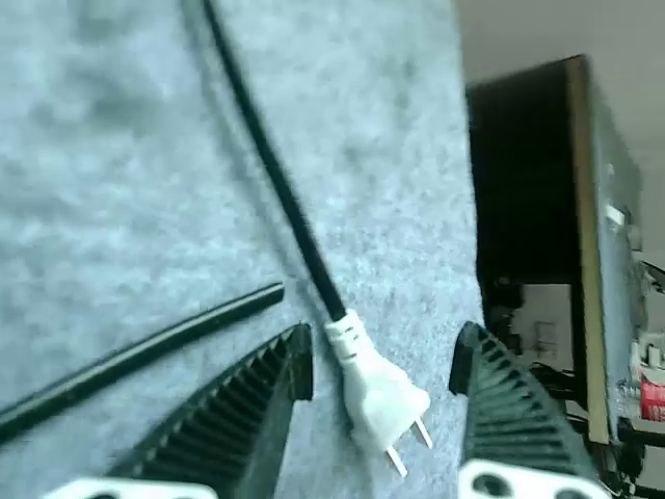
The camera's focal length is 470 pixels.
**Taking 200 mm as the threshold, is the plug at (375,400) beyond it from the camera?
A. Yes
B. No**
B

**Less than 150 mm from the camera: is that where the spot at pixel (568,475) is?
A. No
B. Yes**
B

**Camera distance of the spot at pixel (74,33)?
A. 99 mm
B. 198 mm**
A

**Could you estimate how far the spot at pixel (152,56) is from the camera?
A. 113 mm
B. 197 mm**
A

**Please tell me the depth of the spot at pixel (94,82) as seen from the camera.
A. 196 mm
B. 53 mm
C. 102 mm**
C

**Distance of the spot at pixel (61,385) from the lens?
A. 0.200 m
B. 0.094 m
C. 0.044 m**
B

